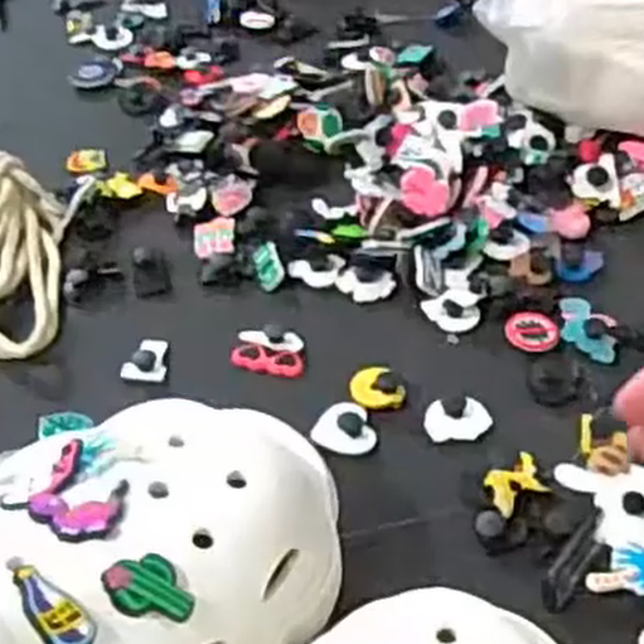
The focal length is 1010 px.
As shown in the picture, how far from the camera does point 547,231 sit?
1.783 ft

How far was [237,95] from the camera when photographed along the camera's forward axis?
647mm

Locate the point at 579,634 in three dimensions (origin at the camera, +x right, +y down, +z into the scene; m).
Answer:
(0.094, 0.114, 0.370)

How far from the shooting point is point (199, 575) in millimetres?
309

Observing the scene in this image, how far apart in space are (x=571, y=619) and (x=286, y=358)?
0.181 meters

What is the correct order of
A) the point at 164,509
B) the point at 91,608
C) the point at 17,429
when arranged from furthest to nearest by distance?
the point at 17,429 → the point at 164,509 → the point at 91,608

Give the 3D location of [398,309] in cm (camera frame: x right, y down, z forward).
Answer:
(3.9, -0.6, 51.1)

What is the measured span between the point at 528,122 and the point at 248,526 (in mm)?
365

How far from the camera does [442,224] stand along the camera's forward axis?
21.23 inches

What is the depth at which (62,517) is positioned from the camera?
31.0 centimetres

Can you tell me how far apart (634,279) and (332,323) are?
0.157 m

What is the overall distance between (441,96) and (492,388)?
0.812 feet

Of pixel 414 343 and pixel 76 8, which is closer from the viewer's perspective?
pixel 414 343

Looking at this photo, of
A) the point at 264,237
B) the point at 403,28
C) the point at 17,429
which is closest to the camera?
the point at 17,429

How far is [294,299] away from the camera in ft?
1.706

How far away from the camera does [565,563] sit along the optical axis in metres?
0.390

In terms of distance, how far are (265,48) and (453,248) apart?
27.1 cm

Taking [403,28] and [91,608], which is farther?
[403,28]

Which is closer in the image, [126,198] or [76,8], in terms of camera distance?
[126,198]

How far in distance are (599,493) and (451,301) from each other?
13.0 centimetres

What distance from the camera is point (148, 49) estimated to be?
0.713 meters

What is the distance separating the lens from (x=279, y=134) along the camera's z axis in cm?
60.8

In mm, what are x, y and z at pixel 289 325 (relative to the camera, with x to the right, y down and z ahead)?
(-16, 2, 504)
